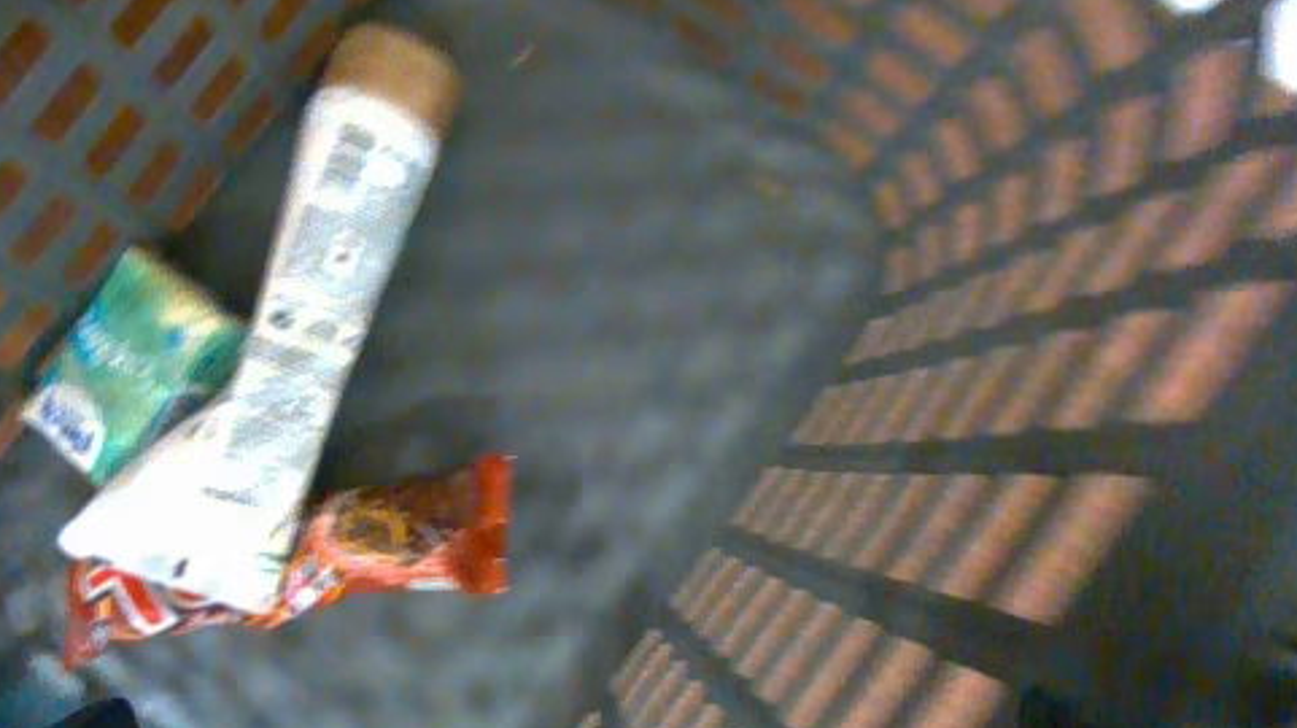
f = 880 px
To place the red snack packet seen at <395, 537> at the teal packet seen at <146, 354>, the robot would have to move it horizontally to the left in the image.
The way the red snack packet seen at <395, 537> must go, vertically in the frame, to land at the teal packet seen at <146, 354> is up.
